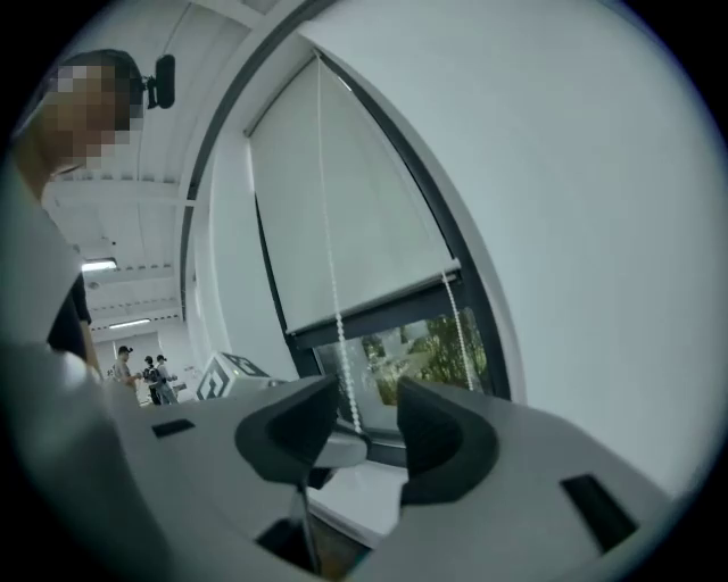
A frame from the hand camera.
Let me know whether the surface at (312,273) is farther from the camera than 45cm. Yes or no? yes
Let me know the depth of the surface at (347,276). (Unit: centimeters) 51.0cm
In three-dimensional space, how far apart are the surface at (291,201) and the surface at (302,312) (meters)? 0.451m
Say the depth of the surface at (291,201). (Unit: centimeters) 61.5cm
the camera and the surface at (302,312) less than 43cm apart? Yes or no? no
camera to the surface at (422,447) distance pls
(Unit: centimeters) 6.2cm
